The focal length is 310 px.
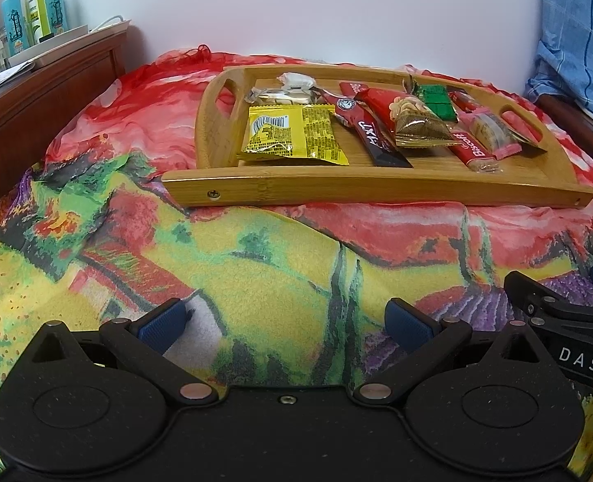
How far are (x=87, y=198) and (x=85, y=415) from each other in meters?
0.218

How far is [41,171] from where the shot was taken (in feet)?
0.899

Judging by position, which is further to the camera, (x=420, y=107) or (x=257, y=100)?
(x=257, y=100)

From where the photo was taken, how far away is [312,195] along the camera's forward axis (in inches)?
7.28

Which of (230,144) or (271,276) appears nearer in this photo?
(271,276)

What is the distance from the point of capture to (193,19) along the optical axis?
1.637 feet

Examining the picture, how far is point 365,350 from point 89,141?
0.338 m

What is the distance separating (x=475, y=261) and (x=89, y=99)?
0.586m

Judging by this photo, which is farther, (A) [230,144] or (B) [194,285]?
(A) [230,144]

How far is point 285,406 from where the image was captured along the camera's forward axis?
5.8 cm

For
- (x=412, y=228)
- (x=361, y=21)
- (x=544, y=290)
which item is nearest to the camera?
(x=544, y=290)

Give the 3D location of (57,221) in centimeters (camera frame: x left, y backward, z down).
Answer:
(19.3, -19.2, -1.3)

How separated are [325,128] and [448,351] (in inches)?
7.19

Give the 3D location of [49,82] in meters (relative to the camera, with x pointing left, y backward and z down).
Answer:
(0.355, -0.287, -0.225)

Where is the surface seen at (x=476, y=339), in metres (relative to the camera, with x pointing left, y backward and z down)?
(-0.060, -0.085, 0.033)

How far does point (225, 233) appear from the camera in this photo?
180mm

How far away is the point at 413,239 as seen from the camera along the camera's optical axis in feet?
0.591

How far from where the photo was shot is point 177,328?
0.131 metres

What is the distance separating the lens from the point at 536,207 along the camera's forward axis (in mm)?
198

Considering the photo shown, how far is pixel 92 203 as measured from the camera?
202 mm

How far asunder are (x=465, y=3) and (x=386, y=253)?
25.98 inches

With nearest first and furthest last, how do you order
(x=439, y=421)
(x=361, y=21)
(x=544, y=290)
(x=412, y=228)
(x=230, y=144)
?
(x=439, y=421) < (x=544, y=290) < (x=412, y=228) < (x=230, y=144) < (x=361, y=21)

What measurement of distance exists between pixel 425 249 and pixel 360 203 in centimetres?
5.0
